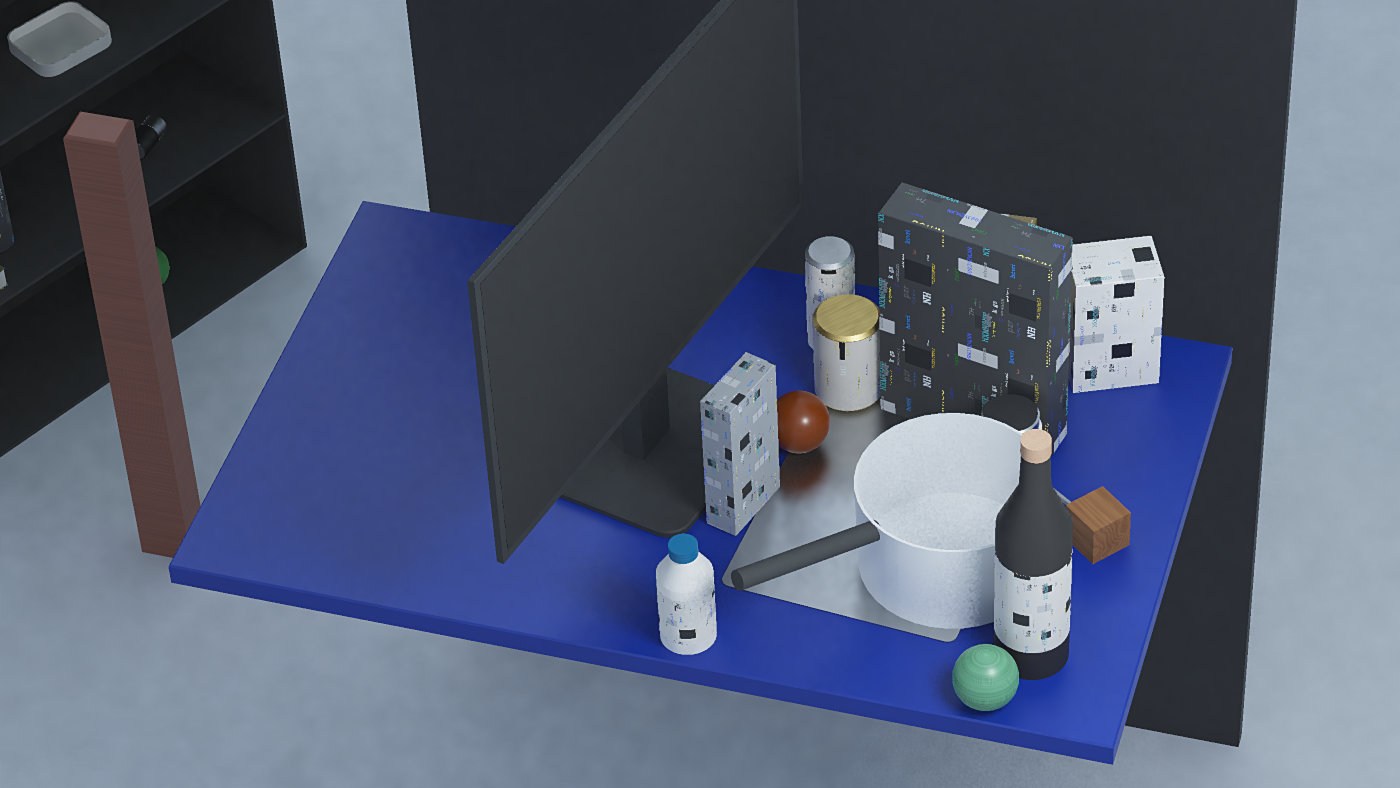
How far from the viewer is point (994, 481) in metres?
4.324

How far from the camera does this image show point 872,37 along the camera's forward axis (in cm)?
463.4

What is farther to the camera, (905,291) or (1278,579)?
(1278,579)

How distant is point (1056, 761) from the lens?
525.6 cm

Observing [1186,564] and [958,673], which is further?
[1186,564]

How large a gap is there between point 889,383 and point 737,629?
354mm

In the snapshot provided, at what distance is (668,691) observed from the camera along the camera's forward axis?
5369mm

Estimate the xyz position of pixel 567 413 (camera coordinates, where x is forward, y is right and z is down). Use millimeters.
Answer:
(4168, -133, 20)

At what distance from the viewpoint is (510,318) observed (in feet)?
13.066

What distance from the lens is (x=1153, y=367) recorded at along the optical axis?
4.451 meters

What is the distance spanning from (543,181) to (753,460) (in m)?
0.758

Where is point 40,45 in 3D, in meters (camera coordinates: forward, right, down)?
(5.575, -0.887, -0.469)

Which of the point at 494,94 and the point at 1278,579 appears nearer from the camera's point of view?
the point at 494,94

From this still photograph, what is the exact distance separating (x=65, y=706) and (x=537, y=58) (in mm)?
1177

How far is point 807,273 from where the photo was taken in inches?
175.32

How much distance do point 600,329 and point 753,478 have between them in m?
0.258

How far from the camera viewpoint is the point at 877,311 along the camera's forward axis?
4.404 meters
